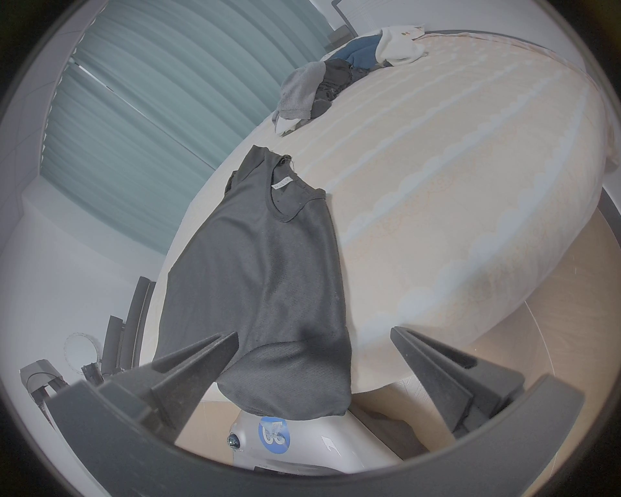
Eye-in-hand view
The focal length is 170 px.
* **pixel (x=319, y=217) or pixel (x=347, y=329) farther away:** pixel (x=319, y=217)
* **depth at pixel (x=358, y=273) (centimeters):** 12
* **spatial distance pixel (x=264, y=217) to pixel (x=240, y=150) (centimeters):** 83
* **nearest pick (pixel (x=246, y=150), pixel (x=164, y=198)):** pixel (x=246, y=150)
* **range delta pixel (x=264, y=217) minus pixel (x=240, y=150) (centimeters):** -58
